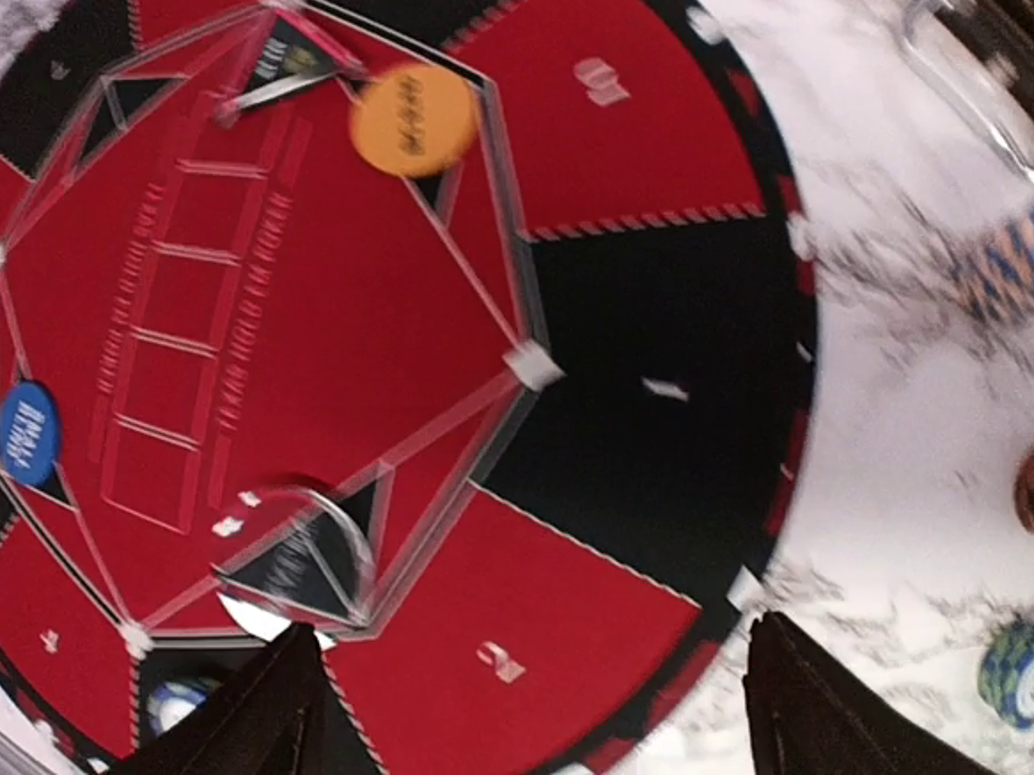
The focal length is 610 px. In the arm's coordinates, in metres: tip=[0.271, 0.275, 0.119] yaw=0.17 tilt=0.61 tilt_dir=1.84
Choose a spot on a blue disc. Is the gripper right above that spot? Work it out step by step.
Blue disc: at (27, 415)
Where the gripper would land: (557, 546)
Gap right in the image ≈ -0.244 m
Gap up in the image ≈ 0.041 m
Image right, in the arm's axes = (cos(yaw), sin(yaw)) = (cos(0.17), sin(0.17)) = (0.986, 0.169)
Image up, in the arm's axes = (-sin(yaw), cos(yaw)) = (-0.169, 0.986)
Move = gap right · image right + gap up · image up = -0.244 · (0.986, 0.169) + 0.041 · (-0.169, 0.986) = (-0.248, -0.001) m
Target = tip + move = (0.271, 0.275) + (-0.248, -0.001) = (0.023, 0.274) m
Distance to move = √((-0.248)² + (-0.001)²) = 0.248 m
Lined up (within 0.02 m)? 0.248 ≥ 0.02, so no
